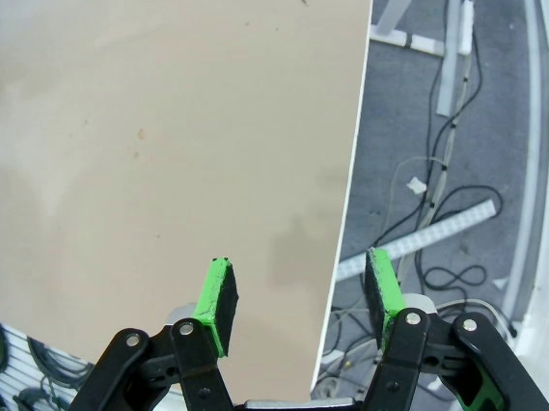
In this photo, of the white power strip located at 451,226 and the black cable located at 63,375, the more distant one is the white power strip.
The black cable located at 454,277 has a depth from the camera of 1227 mm.
